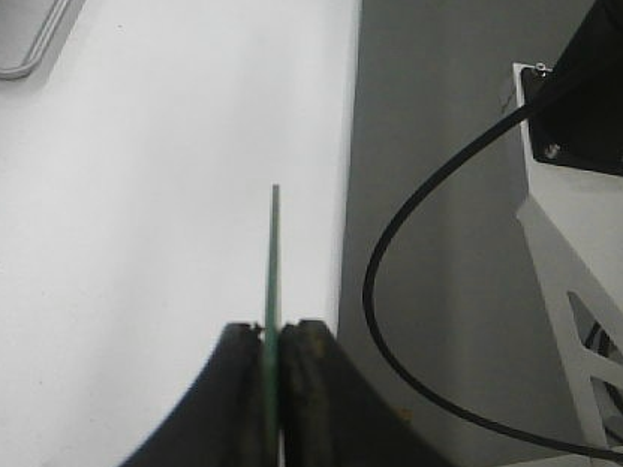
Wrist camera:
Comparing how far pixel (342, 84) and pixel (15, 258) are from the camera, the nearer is pixel (15, 258).
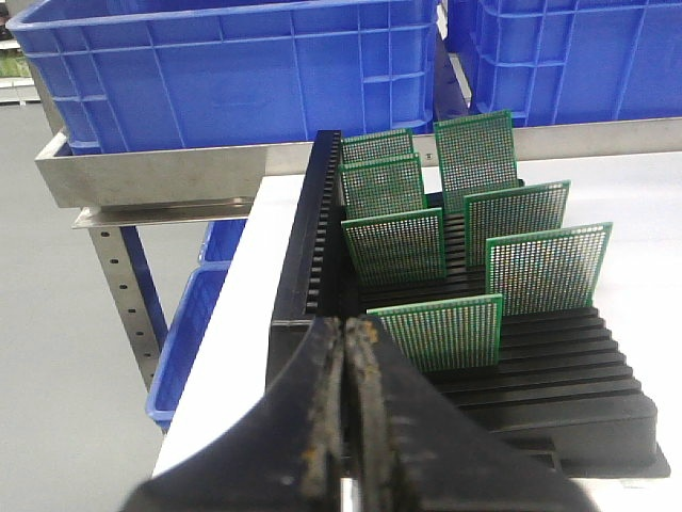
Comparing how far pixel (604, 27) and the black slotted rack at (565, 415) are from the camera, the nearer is the black slotted rack at (565, 415).
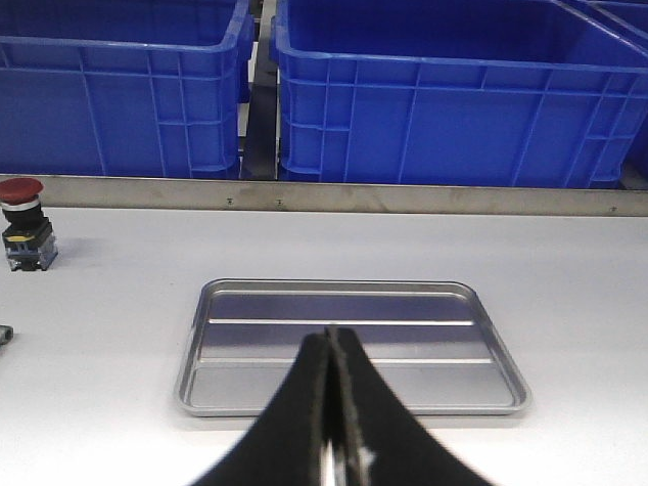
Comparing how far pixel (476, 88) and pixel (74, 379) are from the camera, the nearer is pixel (74, 379).
